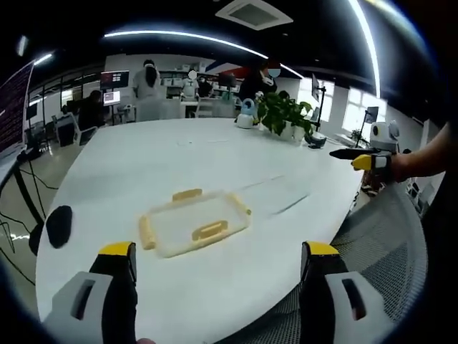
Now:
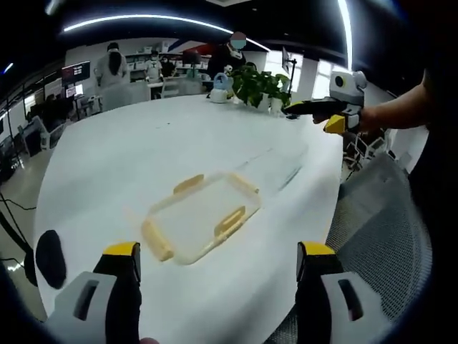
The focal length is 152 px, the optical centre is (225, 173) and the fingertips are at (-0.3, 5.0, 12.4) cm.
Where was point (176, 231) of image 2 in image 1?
[165, 230]
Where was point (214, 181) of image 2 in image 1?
[213, 198]
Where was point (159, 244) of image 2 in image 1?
[147, 235]
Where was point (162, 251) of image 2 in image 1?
[147, 241]
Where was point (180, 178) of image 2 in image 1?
[184, 190]
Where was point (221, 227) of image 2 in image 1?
[199, 233]
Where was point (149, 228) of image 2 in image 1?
[144, 222]
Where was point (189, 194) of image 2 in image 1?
[188, 205]
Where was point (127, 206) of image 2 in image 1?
[133, 203]
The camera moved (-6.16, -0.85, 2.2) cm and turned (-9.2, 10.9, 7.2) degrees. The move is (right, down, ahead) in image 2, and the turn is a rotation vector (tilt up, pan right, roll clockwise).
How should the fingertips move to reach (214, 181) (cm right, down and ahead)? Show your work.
In image 1: (213, 198)
Lens distortion: small
With the camera's turn undone = (213, 198) rotated by (9.2, -10.9, -7.2) degrees = (185, 177)
Parallax in x = 185 - 214 = -29 px
Pixels from centre = 185 - 225 = -40 px
Depth = (focal length * move right - pixels from centre * move ahead) / parallax = (152 * (-6.16) - (-40) * 2.2) / (-29) = (-936.32 - (-88)) / (-29) = -848.32 / (-29) = 29.3 cm
Right of the camera = (x - centre x) * depth / focal length = (214 - 225) * 29.3 / 152 = -2.1 cm
Down from the camera = (y - centre y) * depth / focal length = (181 - 173) * 29.3 / 152 = 1.5 cm
Offset = (right, down, depth) - fingertips = (-2.1, 1.5, 29.3) - (-0.3, 5.0, 12.4) = (-1.8, -3.5, 16.9) cm
Would the fingertips close on that exact spot? no
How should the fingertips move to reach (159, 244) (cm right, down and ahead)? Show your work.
In image 1: (147, 235)
Lens distortion: too large to triangulate
Estimated depth ≈ 16.4 cm
Right of the camera ≈ -8.2 cm
Down from the camera ≈ 8.9 cm
Offset = (right, down, depth) - fingertips = (-8.2, 8.9, 16.4) - (-0.3, 5.0, 12.4) = (-7.9, 3.9, 4.0) cm
Would the fingertips close on that exact spot? no
